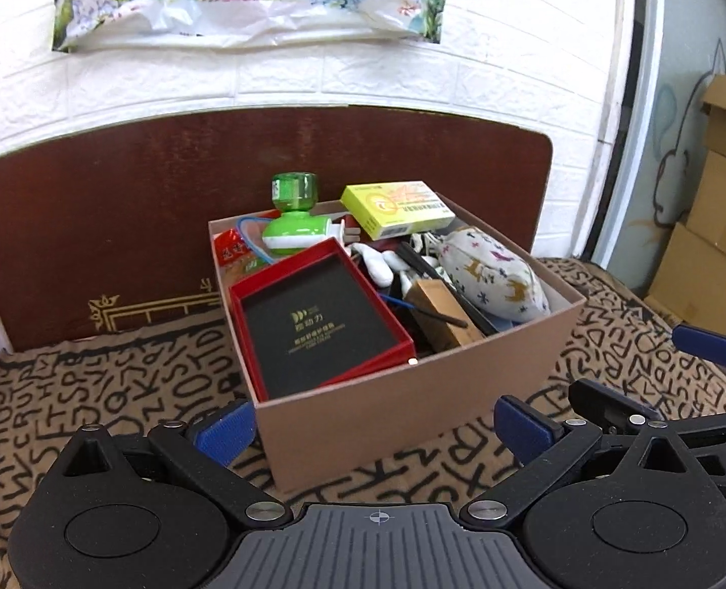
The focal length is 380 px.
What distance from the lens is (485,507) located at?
59 millimetres

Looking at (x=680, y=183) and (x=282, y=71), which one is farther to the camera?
(x=680, y=183)

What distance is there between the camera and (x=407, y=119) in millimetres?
440

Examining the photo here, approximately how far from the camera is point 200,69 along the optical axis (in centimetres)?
34.0

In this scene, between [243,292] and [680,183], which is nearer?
[243,292]

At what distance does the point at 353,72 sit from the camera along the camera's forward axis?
414 mm

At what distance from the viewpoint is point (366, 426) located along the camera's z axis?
0.256 meters

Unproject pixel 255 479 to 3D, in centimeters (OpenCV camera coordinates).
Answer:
(-8.9, 15.0, 27.3)

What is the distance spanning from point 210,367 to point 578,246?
0.792m

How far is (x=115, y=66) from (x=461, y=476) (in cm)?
54.2

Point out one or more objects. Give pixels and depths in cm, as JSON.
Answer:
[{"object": "patterned cloth pouch", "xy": [493, 279], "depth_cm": 31.0}, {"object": "green plug-in bottle", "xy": [293, 210], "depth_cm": 35.8}, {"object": "brown cardboard box", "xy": [412, 407], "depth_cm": 26.8}, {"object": "yellow medicine box", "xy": [397, 208], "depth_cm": 39.3}, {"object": "small tan box", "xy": [442, 307], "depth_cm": 29.4}, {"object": "dark brown board", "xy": [108, 221], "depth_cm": 36.0}]

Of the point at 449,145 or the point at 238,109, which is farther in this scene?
the point at 449,145

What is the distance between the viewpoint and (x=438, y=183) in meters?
0.502

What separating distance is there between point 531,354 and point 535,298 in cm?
5.1

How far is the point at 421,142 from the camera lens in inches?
18.25

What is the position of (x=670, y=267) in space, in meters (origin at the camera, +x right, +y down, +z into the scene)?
(1.000, -0.100, 0.930)

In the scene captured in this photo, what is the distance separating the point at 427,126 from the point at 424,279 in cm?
23.8

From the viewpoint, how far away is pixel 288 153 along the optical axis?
0.409 meters
